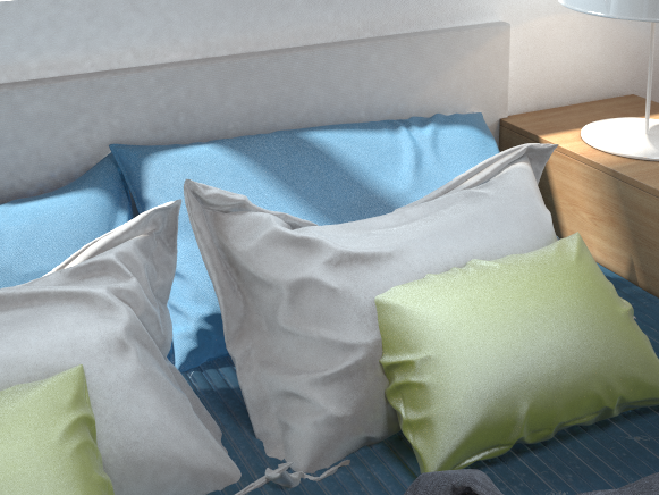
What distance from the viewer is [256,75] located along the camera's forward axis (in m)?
2.04

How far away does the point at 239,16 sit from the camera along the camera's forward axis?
201 centimetres

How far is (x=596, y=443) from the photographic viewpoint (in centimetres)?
162

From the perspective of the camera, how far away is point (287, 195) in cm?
192

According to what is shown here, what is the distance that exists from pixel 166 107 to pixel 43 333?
2.12ft

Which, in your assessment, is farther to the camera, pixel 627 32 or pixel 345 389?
pixel 627 32

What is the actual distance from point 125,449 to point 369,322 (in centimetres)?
41

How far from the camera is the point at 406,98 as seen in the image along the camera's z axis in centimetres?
223

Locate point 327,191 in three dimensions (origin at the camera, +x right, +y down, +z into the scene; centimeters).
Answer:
(0, -11, 196)

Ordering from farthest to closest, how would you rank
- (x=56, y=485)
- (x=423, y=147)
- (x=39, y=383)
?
1. (x=423, y=147)
2. (x=39, y=383)
3. (x=56, y=485)

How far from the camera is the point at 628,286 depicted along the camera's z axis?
2.08 m

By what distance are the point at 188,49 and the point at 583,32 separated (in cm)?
104

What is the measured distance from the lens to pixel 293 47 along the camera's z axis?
2095 mm

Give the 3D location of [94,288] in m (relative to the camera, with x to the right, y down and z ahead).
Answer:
(-0.36, 0.06, 1.54)

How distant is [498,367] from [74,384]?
0.61 meters

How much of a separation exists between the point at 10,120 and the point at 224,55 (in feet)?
1.49

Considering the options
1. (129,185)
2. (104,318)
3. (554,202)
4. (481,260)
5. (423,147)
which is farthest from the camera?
(554,202)

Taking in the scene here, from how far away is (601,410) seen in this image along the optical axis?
1.61 meters

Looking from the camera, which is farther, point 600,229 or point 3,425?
point 600,229

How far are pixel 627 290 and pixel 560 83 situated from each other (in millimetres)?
637

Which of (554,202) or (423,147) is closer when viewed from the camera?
(423,147)

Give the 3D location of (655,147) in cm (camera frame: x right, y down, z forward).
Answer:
(70, -22, 215)

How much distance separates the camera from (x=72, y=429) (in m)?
1.36
